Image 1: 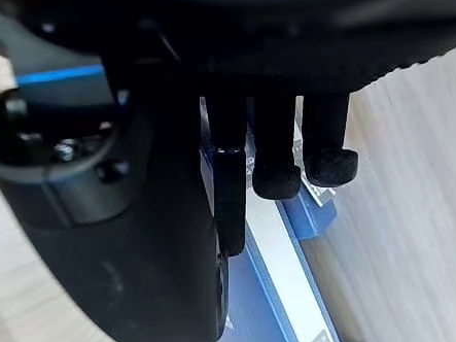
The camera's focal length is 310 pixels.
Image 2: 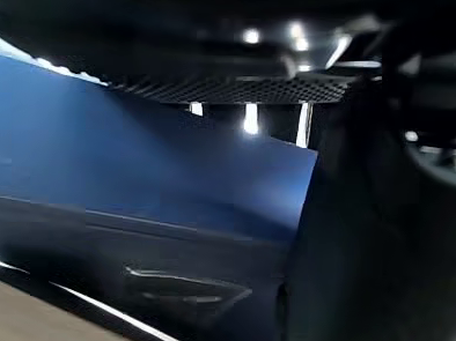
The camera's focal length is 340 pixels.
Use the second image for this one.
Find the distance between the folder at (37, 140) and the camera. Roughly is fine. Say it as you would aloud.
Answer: Three inches
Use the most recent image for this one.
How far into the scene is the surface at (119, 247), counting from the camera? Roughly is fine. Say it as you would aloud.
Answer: Three inches
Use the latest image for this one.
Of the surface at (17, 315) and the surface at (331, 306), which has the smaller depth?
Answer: The surface at (331, 306)
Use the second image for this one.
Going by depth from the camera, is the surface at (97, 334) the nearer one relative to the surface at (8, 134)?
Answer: No
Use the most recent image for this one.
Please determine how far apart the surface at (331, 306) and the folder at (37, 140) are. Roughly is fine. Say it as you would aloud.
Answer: Three inches
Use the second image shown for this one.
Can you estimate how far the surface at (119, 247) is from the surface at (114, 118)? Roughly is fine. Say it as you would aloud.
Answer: One inch
